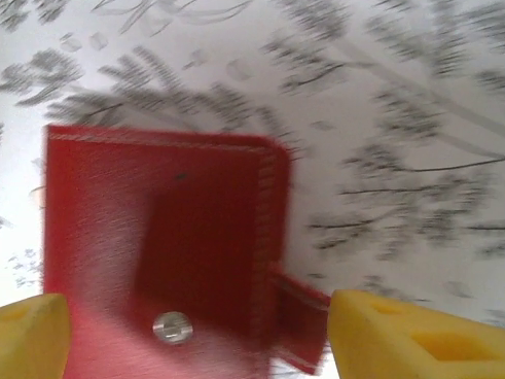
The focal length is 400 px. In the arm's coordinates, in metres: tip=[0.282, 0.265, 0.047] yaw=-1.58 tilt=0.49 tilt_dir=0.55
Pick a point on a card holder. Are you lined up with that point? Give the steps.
Card holder: at (165, 221)
Where the gripper would land: (209, 294)
Offset right in the picture ≈ -0.011 m
Offset up in the picture ≈ 0.019 m
Picture right, in the arm's axes = (cos(yaw), sin(yaw)) = (cos(-1.58), sin(-1.58)) = (-0.009, -1.000)
Picture up, in the arm's axes = (-sin(yaw), cos(yaw)) = (1.000, -0.009)
Move = offset right × picture right + offset up × picture up = -0.011 × (-0.009, -1.000) + 0.019 × (1.000, -0.009) = (0.019, 0.011) m
New position = tip + move = (0.282, 0.265) + (0.019, 0.011) = (0.301, 0.276) m
Distance to move = √(0.019² + 0.011²) = 0.022 m
Lined up (within 0.02 m)? 0.022 ≥ 0.02, so no
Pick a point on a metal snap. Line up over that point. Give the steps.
Metal snap: at (172, 326)
Where the gripper would land: (209, 294)
Offset right in the picture ≈ -0.010 m
Offset up in the picture ≈ -0.010 m
Picture right, in the arm's axes = (cos(yaw), sin(yaw)) = (cos(-1.58), sin(-1.58)) = (-0.009, -1.000)
Picture up, in the arm's axes = (-sin(yaw), cos(yaw)) = (1.000, -0.009)
Move = offset right × picture right + offset up × picture up = -0.010 × (-0.009, -1.000) + (-0.010) × (1.000, -0.009) = (-0.010, 0.010) m
New position = tip + move = (0.282, 0.265) + (-0.010, 0.010) = (0.272, 0.275) m
Distance to move = √((-0.010)² + 0.010²) = 0.014 m
Lined up to begin with (within 0.02 m)? 0.014 < 0.02, so yes
